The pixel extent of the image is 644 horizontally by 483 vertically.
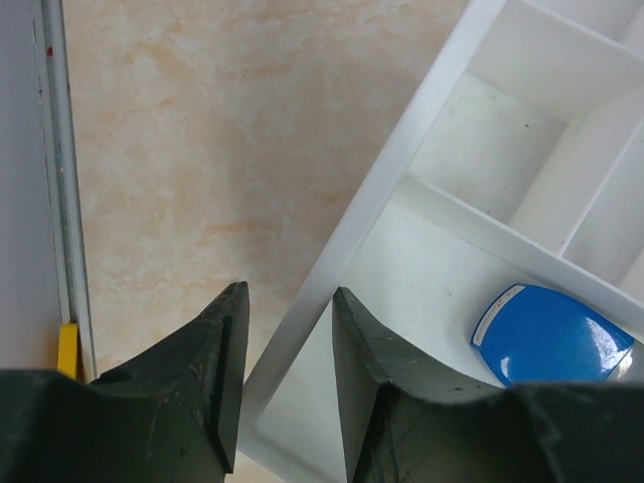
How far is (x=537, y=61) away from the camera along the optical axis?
175 millimetres

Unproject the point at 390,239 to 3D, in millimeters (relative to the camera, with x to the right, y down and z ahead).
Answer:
(28, -1, 181)

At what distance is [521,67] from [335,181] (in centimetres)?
22.7

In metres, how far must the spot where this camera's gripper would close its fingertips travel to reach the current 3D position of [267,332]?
0.258

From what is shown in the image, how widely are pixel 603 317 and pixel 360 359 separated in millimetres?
125

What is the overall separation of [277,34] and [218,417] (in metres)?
0.387

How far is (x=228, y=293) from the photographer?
0.132 meters

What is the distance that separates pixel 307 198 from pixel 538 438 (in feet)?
1.211

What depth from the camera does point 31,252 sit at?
42.2cm

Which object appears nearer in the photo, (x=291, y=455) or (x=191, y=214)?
(x=291, y=455)

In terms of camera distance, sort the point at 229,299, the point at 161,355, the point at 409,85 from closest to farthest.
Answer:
the point at 161,355 < the point at 229,299 < the point at 409,85

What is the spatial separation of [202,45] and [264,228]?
0.598ft

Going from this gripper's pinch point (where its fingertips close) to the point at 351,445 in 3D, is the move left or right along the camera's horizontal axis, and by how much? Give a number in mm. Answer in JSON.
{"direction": "right", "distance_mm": 18}

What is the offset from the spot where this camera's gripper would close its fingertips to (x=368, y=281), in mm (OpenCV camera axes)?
(31, -3, 33)

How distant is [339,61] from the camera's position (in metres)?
0.396

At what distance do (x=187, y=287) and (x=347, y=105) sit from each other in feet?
0.731

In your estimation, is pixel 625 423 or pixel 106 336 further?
pixel 106 336

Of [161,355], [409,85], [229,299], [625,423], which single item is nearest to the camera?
[625,423]

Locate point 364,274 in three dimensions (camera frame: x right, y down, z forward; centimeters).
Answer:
(1.7, 1.3, 18.0)

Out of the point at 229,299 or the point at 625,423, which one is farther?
the point at 229,299

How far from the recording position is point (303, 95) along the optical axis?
1.302 ft

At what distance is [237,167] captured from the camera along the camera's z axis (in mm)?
398

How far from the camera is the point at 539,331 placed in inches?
6.56

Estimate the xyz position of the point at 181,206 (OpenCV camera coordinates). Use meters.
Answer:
(-0.132, -0.032, 0.400)

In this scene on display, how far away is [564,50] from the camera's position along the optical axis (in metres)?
0.167

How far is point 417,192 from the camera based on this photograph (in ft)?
0.539

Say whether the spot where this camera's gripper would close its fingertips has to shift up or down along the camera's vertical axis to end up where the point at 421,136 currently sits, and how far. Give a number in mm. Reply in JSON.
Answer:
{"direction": "up", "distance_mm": 50}
